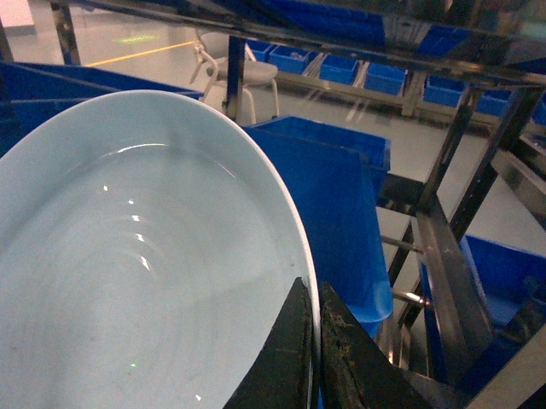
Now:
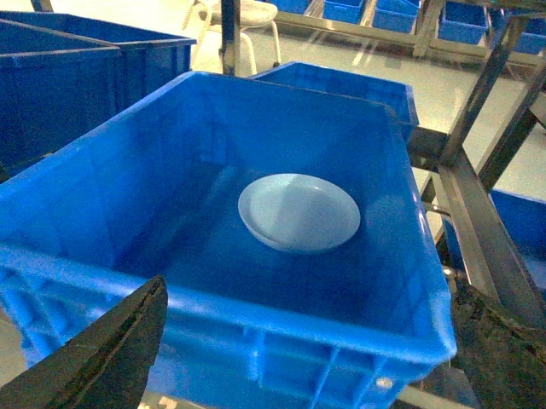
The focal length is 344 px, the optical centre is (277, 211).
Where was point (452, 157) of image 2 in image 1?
[428, 203]
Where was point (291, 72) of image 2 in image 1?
[286, 124]
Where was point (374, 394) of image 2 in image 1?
hidden
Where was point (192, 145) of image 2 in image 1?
hidden
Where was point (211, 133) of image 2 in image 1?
hidden
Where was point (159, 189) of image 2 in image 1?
hidden
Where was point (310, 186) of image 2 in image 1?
hidden
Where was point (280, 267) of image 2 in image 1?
hidden
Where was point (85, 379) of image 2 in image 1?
on the gripper
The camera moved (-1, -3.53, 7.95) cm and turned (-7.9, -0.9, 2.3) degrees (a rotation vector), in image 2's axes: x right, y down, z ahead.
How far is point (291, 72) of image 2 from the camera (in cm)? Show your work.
Match in image 1: (286, 124)
Lens distortion: small
Without the rotation = (286, 124) rotated by (7.9, 0.9, -2.3) degrees = (287, 71)
Shift in x = 287 - 291 = -4 px, too small to triangulate
Depth ≈ 90.1 cm
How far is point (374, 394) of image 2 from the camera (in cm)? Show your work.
Match in image 1: hidden, so can't triangulate
Depth ≈ 21.7 cm
